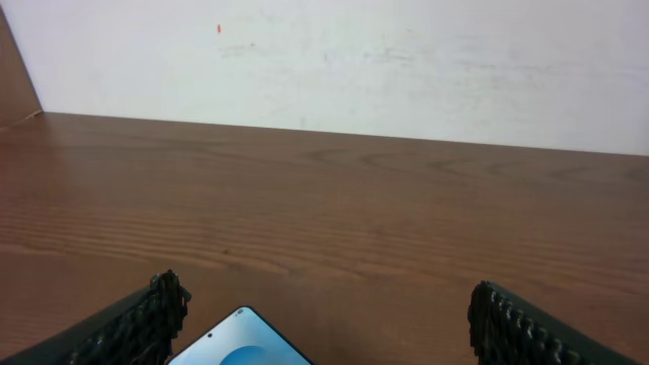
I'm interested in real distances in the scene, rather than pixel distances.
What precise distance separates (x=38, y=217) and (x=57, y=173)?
10.2 cm

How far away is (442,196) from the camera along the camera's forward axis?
1.497 feet

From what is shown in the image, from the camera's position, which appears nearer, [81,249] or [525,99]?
[81,249]

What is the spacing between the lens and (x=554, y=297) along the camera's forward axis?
0.314 meters

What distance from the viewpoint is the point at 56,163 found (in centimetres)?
46.7

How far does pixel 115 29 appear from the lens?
21.45 inches

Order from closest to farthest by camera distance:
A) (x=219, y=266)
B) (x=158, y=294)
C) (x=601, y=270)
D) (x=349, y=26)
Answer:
(x=158, y=294)
(x=219, y=266)
(x=601, y=270)
(x=349, y=26)

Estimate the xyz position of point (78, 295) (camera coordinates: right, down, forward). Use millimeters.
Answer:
(-215, 98, 282)

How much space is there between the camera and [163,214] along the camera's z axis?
38.3 cm

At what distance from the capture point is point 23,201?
0.390 meters

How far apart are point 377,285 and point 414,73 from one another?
39.0cm

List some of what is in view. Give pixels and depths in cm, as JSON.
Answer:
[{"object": "white wall", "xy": [335, 61], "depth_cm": 55.5}]

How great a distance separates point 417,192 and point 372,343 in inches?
9.66

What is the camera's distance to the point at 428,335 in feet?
0.892

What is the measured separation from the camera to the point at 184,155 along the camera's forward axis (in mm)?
511

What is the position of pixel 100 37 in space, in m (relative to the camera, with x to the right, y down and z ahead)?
(-0.383, -0.247, 0.551)

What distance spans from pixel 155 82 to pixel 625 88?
823 mm

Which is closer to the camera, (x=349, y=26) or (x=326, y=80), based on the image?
(x=349, y=26)
